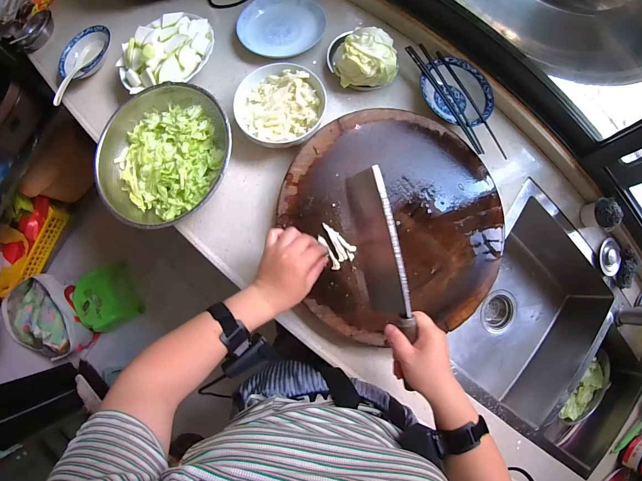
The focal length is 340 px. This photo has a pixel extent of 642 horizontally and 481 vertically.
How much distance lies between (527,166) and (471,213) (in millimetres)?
205

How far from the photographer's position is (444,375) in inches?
14.00

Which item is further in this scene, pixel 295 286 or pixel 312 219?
pixel 312 219

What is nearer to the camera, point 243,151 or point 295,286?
point 295,286

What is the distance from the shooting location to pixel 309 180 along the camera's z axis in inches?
20.62

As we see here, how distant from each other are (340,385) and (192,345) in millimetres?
210

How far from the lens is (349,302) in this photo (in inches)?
20.07

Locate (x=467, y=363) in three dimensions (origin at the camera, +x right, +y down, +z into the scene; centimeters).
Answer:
(34.7, 29.3, 71.9)

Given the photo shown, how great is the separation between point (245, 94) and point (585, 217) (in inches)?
28.73

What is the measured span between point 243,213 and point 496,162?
480 mm

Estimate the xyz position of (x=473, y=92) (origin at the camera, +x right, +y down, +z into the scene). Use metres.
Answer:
(0.293, -0.277, 0.560)

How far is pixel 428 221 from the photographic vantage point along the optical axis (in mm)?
528

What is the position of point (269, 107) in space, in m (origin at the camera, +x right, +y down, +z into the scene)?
(-0.084, -0.218, 0.528)

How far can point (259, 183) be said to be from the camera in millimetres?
565

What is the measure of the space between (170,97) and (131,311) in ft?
3.466

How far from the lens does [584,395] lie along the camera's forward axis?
0.664 m

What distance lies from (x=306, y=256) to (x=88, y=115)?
1.818 feet

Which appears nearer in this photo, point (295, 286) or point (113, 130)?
point (295, 286)

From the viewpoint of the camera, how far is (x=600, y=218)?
506mm

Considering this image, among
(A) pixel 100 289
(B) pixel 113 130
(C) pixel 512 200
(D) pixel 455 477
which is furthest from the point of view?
(A) pixel 100 289

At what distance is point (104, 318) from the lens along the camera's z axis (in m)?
1.100

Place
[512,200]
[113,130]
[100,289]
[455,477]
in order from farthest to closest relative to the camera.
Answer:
[100,289] → [512,200] → [113,130] → [455,477]

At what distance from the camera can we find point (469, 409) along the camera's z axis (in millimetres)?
345
